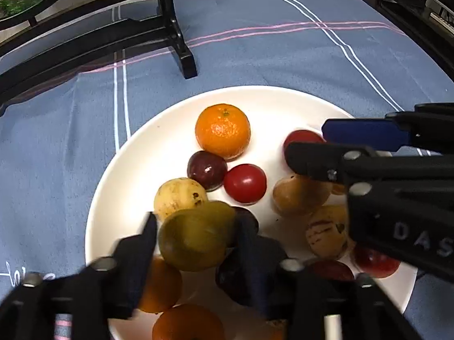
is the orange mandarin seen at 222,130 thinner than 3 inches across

yes

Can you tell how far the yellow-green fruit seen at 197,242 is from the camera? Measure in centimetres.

approx. 13.0 centimetres

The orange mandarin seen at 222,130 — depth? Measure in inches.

approx. 7.4 inches

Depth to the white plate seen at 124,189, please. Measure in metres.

approx. 0.189 metres

